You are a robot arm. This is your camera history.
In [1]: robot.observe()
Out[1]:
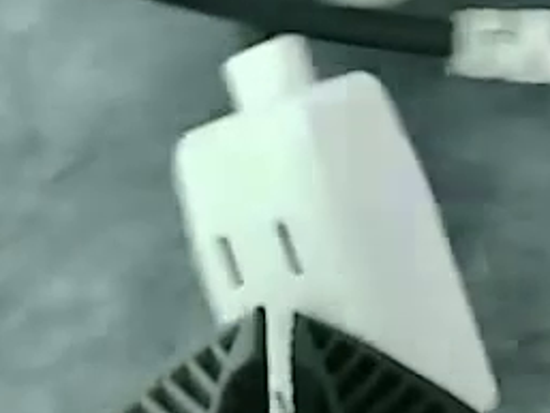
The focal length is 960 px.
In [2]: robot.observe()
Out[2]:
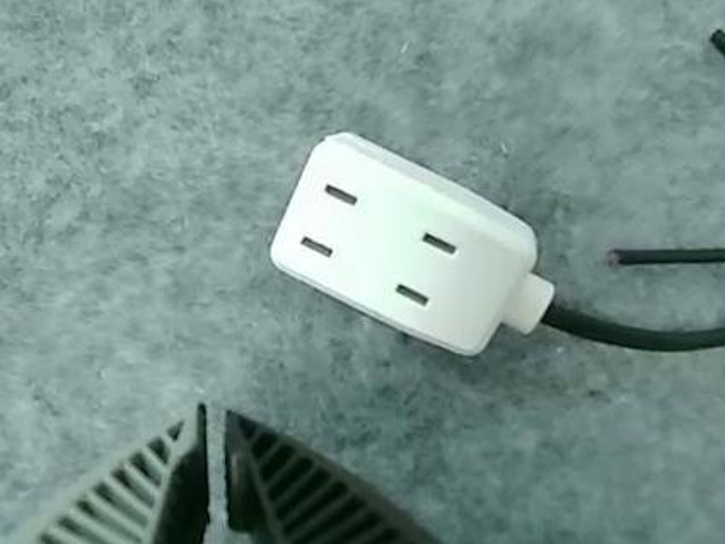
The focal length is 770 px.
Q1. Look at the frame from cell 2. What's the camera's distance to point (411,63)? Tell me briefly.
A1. Close to 201 mm.

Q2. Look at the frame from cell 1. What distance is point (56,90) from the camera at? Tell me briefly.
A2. Roughly 149 mm from the viewpoint.

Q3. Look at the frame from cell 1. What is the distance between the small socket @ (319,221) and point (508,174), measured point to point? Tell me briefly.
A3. About 38 mm, straight-line.

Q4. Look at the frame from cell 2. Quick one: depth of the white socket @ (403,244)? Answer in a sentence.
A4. That's 156 mm.

